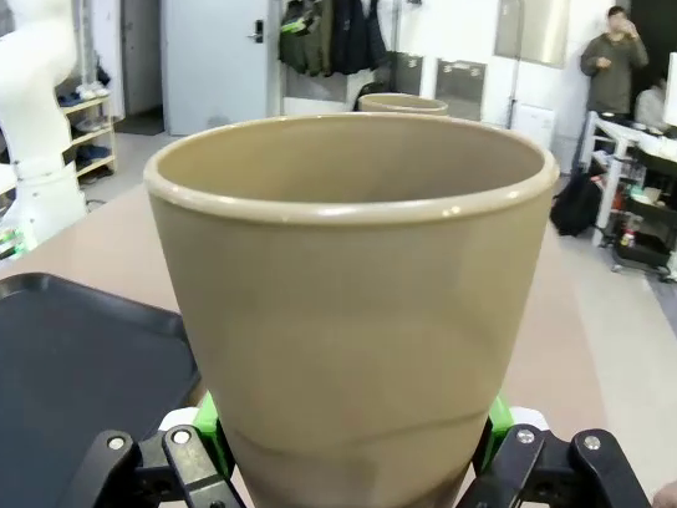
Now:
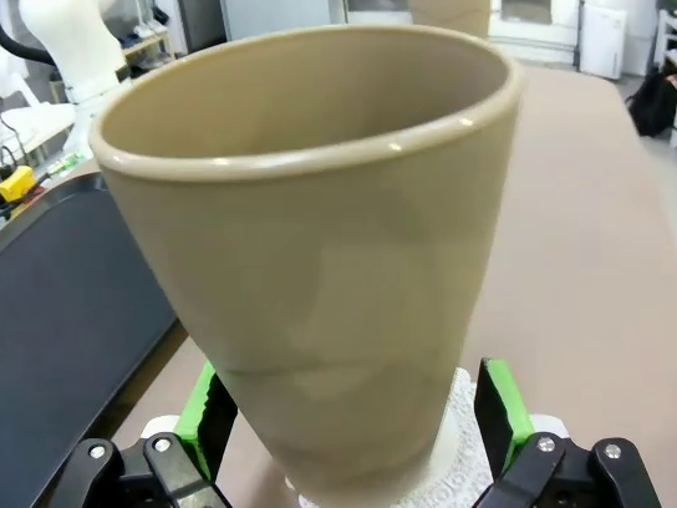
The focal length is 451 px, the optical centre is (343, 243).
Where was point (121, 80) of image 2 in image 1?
[66, 161]
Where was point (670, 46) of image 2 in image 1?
[596, 147]
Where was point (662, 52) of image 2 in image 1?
[589, 153]
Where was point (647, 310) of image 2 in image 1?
hidden
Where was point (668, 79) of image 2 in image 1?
[593, 179]
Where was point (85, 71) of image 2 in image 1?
[32, 148]
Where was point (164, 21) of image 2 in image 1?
[106, 83]
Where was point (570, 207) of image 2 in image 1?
hidden
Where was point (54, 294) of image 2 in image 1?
[6, 406]
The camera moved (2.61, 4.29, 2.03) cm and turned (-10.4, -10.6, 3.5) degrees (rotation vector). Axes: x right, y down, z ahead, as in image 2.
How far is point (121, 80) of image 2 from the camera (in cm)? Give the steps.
Same point in image 1: (66, 161)
Lens distortion: too large to triangulate
Depth ≈ 63.9 cm
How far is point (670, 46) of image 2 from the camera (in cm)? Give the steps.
Same point in image 1: (596, 147)
Lens distortion: too large to triangulate
Depth ≈ 220.5 cm
